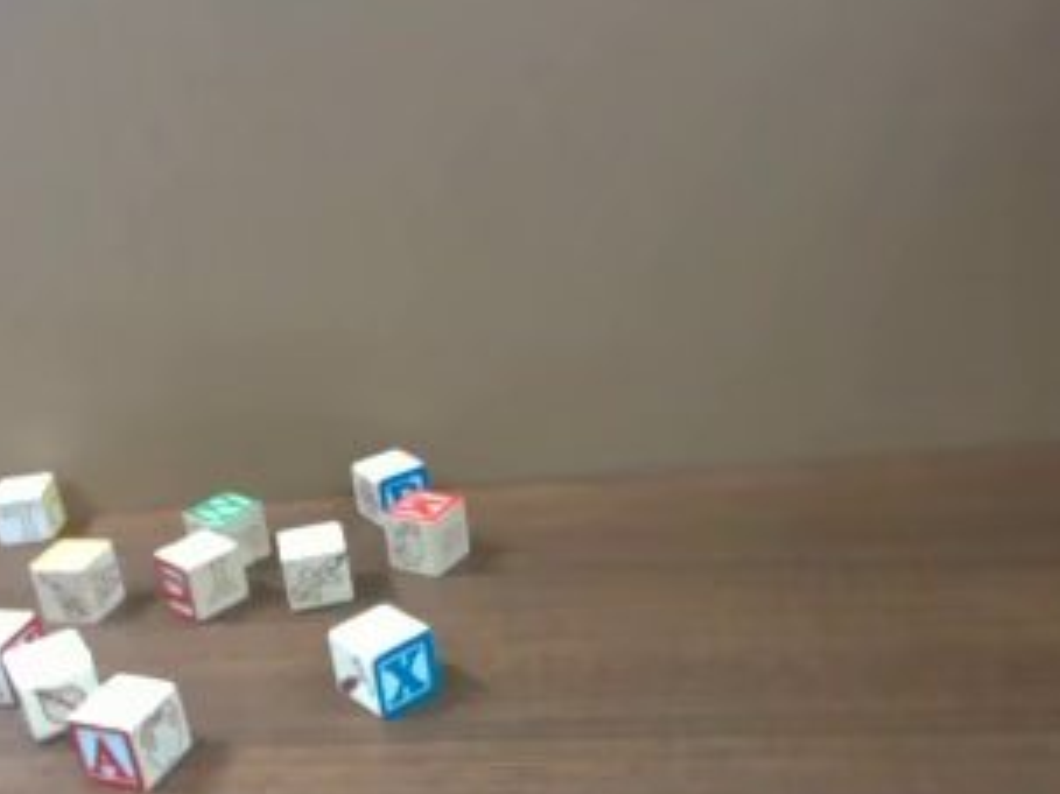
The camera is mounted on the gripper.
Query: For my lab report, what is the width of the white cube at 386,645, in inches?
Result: 1.7 in
